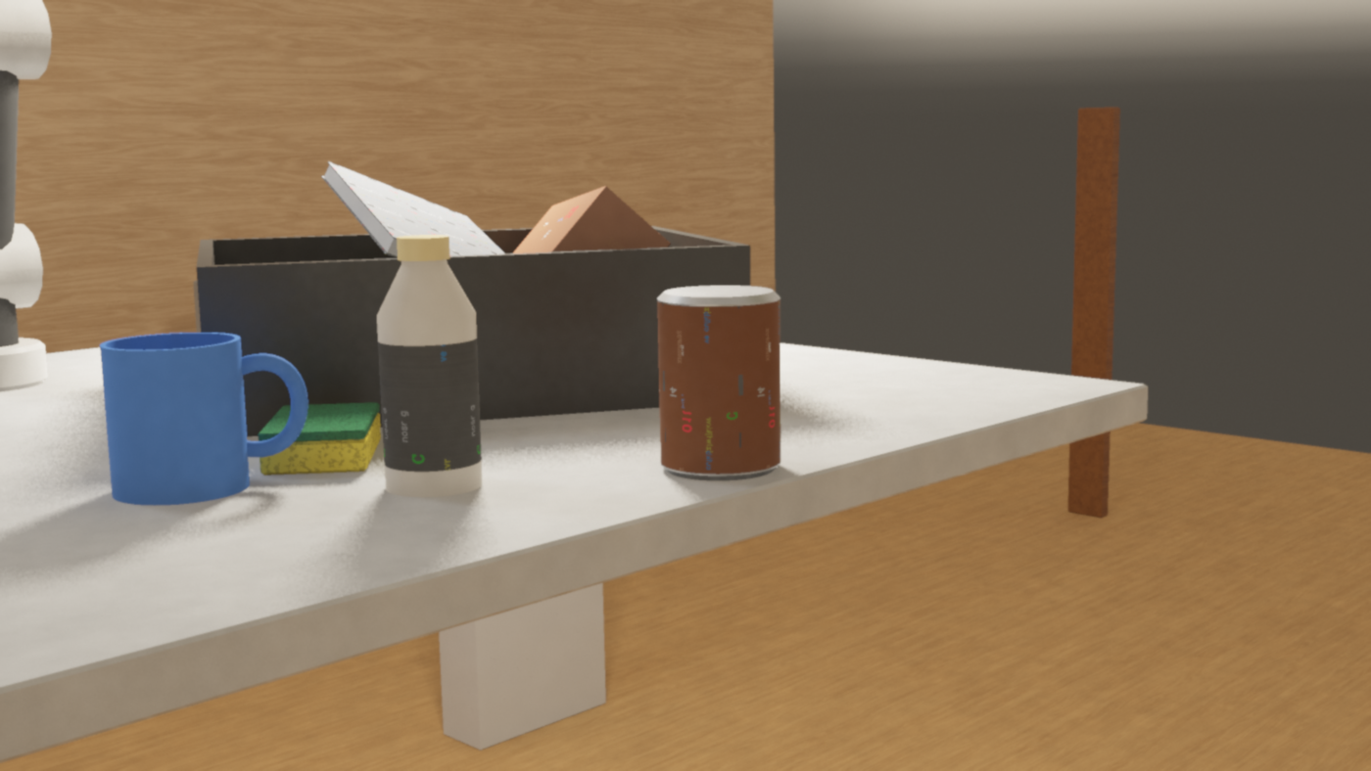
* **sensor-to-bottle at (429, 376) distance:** 86.1 centimetres.
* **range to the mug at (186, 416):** 85.9 centimetres.
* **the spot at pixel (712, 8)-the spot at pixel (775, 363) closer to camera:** The spot at pixel (775, 363).
